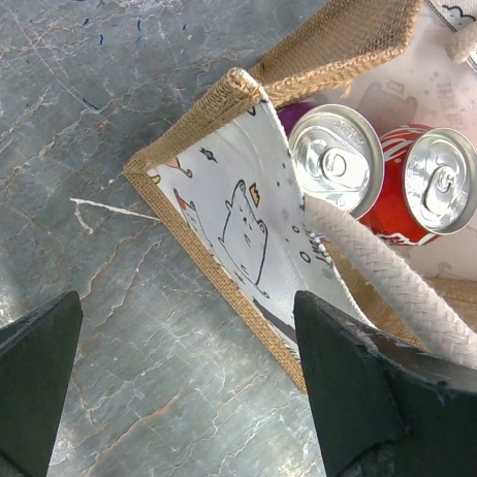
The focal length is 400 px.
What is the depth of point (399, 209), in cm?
19.6
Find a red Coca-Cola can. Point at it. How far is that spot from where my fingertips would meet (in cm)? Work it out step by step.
Where the fingertips would meet: pixel (184, 297), depth ≈ 14.9 cm
Red Coca-Cola can: pixel (428, 196), depth ≈ 19.5 cm
Ahead = object depth - fingertip depth = 19.5 - 14.9 = 4.6 cm
Right of the fingertips ≈ 11.9 cm
Down from the fingertips ≈ -4.3 cm
Straight-line distance = √(ahead² + right² + down²) = √(4.6² + 11.9² + (-4.3)²) = 13.5 cm
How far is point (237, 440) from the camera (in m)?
0.29
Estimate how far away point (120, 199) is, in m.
0.26
